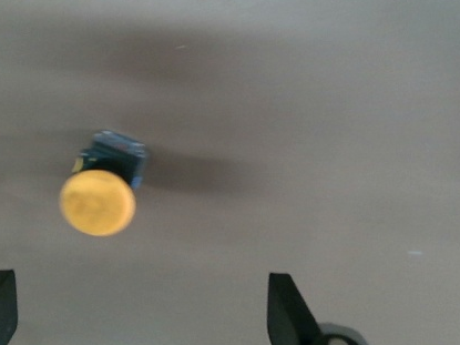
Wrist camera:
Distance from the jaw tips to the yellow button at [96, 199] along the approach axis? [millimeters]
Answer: 70 mm more.
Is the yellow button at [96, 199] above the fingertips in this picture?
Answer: Yes.
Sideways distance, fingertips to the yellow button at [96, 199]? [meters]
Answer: Should be 0.030 m to the left.
